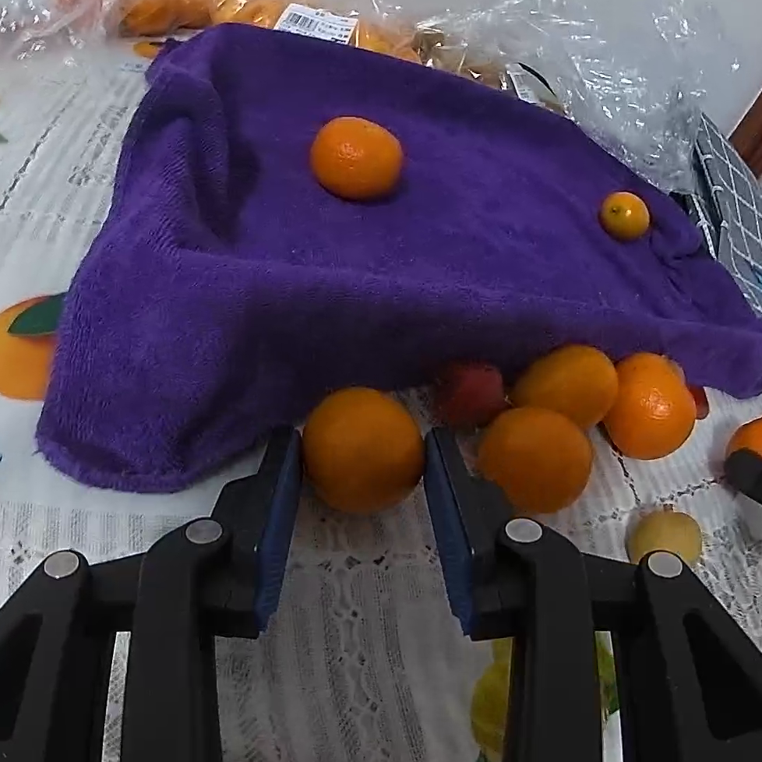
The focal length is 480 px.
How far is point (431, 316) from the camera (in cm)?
13.7
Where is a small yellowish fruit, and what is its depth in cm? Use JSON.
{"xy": [664, 534], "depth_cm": 12.8}
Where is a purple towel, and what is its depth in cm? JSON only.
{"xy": [370, 277], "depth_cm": 13.0}
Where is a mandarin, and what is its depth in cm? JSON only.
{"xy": [356, 156], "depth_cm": 19.0}
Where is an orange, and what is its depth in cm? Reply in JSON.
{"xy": [364, 449], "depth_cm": 10.9}
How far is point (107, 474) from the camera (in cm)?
9.5
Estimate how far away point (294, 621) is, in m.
0.099
